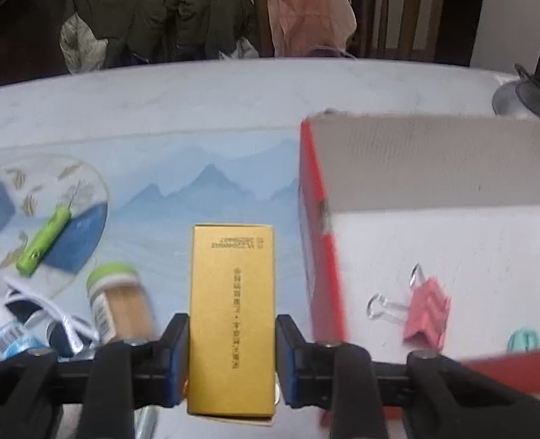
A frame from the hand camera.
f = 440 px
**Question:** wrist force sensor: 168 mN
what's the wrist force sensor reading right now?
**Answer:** the wrist force sensor is reading 168 mN.

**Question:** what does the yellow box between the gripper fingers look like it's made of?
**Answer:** cardboard

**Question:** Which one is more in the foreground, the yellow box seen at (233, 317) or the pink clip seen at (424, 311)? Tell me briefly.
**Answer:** The yellow box is nearer the lens.

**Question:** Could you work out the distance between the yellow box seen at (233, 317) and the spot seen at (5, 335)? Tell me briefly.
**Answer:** My estimate is 265 mm.

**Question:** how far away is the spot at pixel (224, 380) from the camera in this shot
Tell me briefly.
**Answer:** I'd estimate 133 mm.

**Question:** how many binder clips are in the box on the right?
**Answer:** just one

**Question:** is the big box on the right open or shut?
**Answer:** it's open

